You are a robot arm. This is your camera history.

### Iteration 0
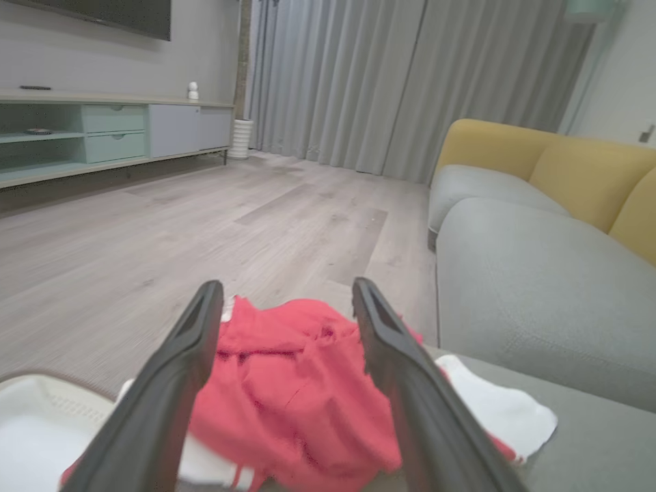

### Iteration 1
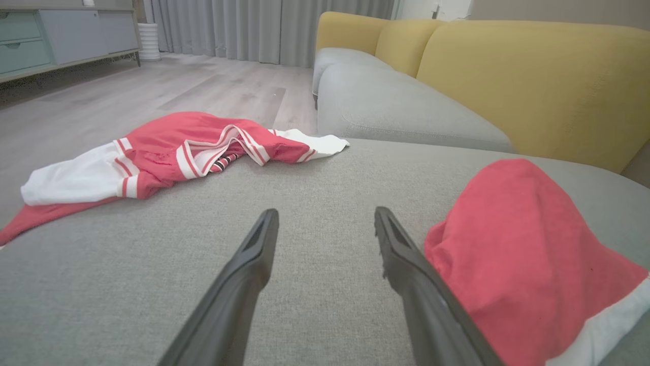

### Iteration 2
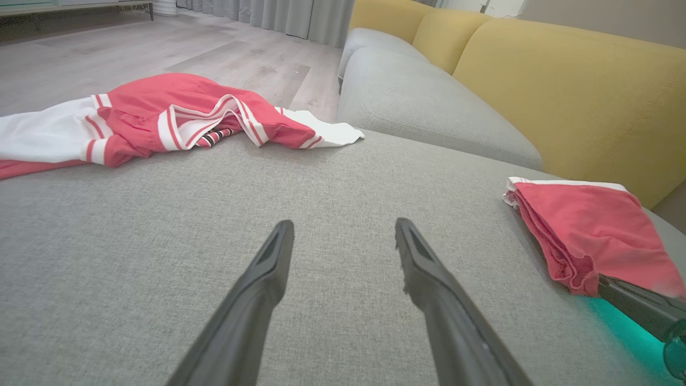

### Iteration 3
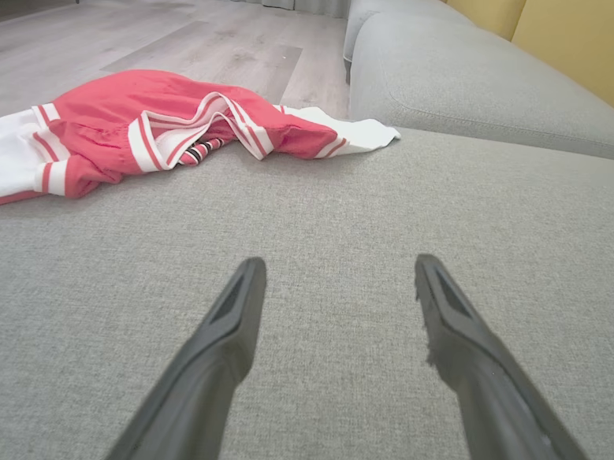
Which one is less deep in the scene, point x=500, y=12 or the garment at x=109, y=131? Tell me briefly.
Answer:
Going with the garment at x=109, y=131.
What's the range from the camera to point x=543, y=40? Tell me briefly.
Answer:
That's 124.1 cm.
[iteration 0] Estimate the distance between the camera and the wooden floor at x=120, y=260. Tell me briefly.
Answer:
About 116.6 cm.
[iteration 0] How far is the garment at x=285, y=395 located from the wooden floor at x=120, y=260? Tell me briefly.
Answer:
Just about 119.8 cm.
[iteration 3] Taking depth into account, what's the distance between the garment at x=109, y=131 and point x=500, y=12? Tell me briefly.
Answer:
roughly 179.1 cm
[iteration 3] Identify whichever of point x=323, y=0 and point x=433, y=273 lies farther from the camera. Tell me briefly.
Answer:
The farther one is point x=323, y=0.
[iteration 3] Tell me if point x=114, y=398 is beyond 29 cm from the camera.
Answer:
nope
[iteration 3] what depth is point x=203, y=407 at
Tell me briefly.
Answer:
Maybe 6.7 cm.
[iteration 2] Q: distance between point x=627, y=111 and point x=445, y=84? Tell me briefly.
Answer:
About 56.2 cm apart.
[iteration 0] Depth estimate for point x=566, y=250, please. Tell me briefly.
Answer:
Point x=566, y=250 sits about 97.4 cm away.
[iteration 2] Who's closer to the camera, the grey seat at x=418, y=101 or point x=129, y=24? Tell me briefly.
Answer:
The grey seat at x=418, y=101 sits closer.
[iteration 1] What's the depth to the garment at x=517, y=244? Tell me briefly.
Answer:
Roughly 18.9 cm.
